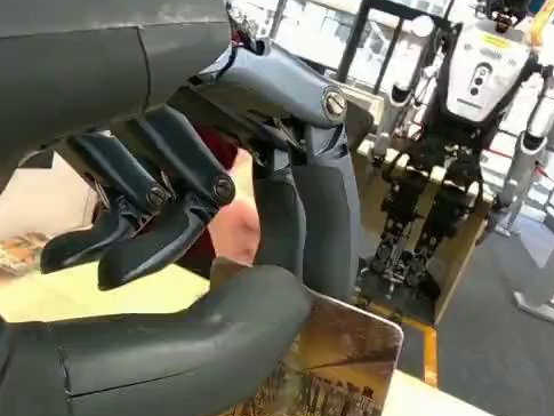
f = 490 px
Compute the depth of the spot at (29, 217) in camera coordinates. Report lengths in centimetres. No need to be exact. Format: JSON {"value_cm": 61}
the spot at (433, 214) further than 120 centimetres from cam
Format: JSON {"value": true}
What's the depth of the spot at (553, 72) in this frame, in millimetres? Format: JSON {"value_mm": 1610}
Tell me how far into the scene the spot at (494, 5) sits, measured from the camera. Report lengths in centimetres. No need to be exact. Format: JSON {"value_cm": 164}
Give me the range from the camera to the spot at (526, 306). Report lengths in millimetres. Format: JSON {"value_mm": 2590}
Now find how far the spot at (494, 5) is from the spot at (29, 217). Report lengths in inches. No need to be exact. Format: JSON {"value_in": 64}
